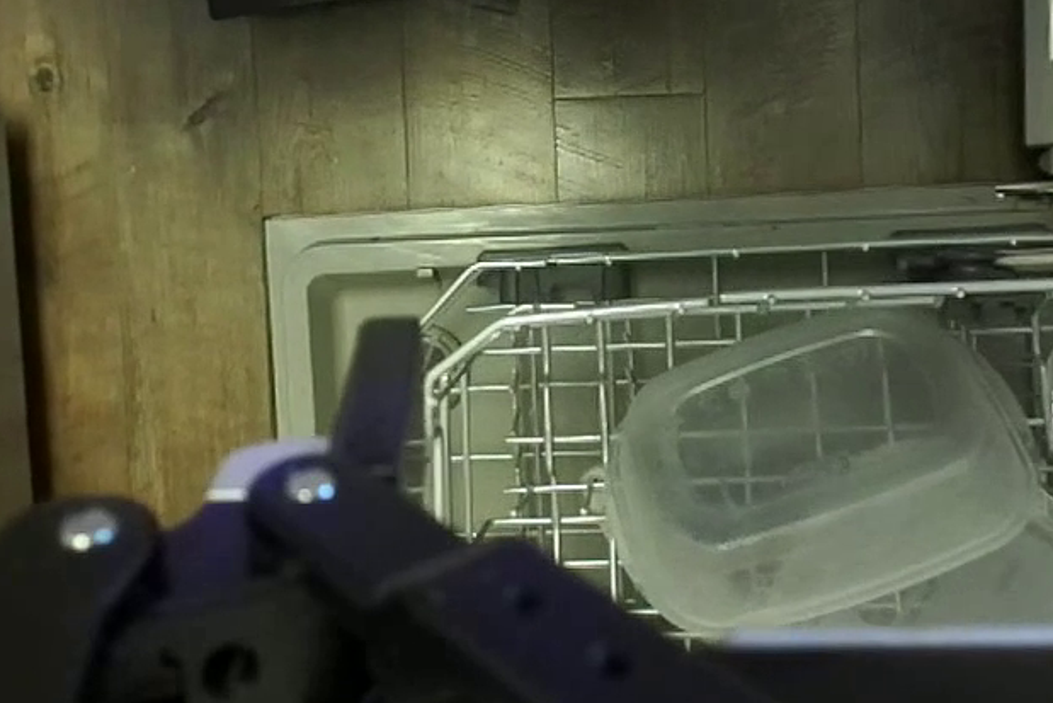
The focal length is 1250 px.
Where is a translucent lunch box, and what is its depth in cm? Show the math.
Location: (810, 484)
Opposite edges: (615, 552), (1009, 392)
Size in the image = √((1009 − 615)² + (552 − 392)²) = 425 px
Real size ≈ 21.8 cm
Distance from the camera = focal length × real size ÷ size in the image = 1250 × 21.8 ÷ 425 = 64.1 cm
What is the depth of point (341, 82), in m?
1.305
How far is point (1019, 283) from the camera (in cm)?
60.5
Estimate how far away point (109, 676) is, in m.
0.095
